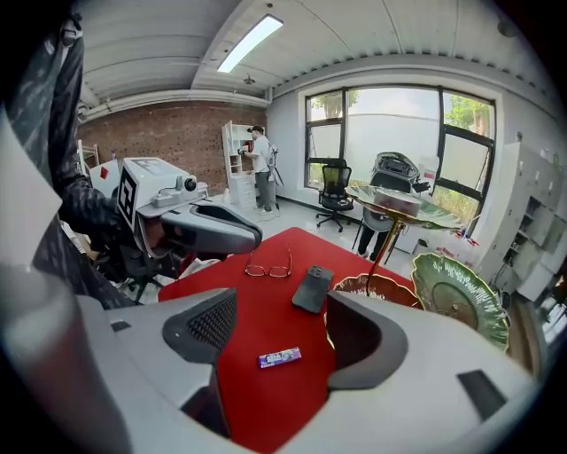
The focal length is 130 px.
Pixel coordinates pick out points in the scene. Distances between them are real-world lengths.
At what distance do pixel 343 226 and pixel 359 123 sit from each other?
6.522 feet

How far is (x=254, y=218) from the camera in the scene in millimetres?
2673

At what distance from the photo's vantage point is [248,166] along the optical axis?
128.33 inches

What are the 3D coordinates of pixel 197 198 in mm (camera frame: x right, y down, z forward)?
(-117, -37, 165)

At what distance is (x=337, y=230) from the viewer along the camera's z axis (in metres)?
2.205

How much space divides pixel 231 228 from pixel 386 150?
2.823 m

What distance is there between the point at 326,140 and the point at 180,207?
324.0cm

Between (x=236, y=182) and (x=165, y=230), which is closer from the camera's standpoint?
(x=165, y=230)

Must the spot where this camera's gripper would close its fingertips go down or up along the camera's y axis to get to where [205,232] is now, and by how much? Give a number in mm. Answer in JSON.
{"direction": "up", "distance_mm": 46}

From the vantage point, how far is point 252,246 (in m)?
0.129

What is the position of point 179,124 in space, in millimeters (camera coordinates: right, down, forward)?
(-2065, -2027, 1914)

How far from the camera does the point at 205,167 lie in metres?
2.642

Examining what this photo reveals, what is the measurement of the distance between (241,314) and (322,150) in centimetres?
327.0

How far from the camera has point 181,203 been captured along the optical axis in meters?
0.138

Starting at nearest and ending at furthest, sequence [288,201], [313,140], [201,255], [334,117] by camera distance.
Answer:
[201,255] → [334,117] → [313,140] → [288,201]

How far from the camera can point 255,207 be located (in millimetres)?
3187

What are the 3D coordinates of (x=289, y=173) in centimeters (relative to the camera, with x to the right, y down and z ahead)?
(18.5, -131.7, 327.3)

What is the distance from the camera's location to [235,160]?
2.927 m

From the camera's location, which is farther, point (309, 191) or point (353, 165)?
point (309, 191)

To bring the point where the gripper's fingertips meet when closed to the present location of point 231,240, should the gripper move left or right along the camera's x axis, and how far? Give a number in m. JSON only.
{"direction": "left", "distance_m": 0.041}

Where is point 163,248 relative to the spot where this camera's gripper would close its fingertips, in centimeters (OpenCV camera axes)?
(-13.8, -2.4, 2.5)

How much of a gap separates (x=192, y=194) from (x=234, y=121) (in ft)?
11.843

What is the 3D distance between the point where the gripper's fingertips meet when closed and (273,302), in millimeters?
247

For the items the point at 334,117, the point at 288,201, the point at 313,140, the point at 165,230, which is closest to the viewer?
the point at 165,230

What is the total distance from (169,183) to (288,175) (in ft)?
11.239

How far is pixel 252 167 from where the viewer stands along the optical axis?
3350mm

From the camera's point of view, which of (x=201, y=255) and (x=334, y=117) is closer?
(x=201, y=255)
